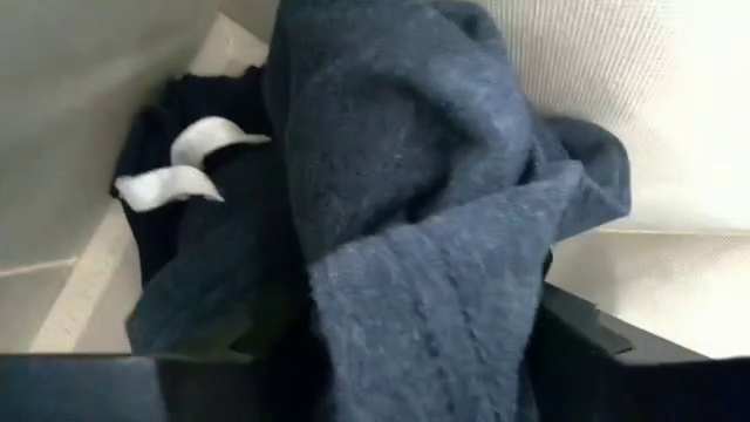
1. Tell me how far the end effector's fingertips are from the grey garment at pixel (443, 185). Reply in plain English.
The gap from the gripper tips to the grey garment at pixel (443, 185) is around 3.7 cm.
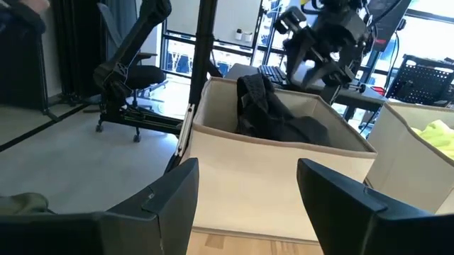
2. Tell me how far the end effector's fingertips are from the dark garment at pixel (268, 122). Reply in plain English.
The gap from the gripper tips to the dark garment at pixel (268, 122) is around 34.0 cm.
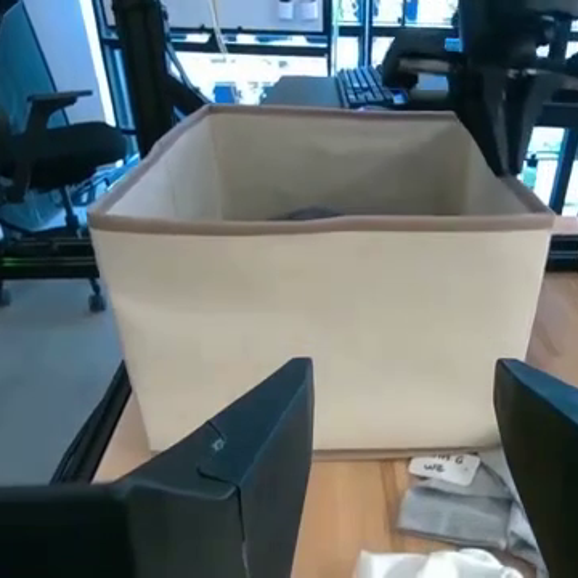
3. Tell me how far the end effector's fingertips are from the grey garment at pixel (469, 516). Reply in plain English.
The gap from the gripper tips to the grey garment at pixel (469, 516) is around 30.7 cm.
